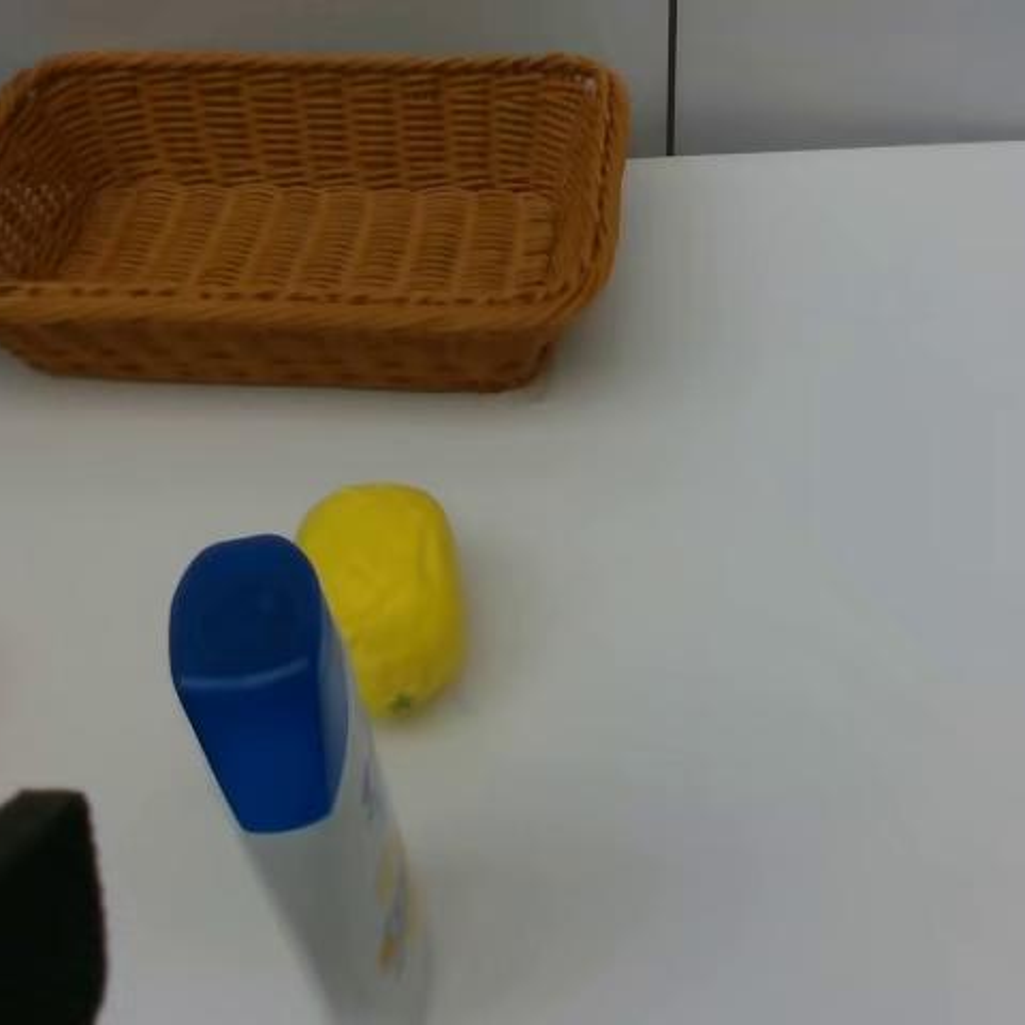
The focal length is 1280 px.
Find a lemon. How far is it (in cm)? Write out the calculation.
Location: (379, 543)
Opposite edges: (354, 486), (439, 693)
Apparent size = √((439 − 354)² + (693 − 486)²) = 224 px
Real size ≈ 7.8 cm
Depth = focal length × real size / apparent size = 1280 × 7.8 / 224 = 44.6 cm
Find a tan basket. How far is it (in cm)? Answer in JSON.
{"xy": [355, 223], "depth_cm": 64.3}
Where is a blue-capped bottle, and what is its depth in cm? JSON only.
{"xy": [259, 656], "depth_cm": 24.8}
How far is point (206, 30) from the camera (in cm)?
66.4
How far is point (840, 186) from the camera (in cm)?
64.7
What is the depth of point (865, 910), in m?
0.389
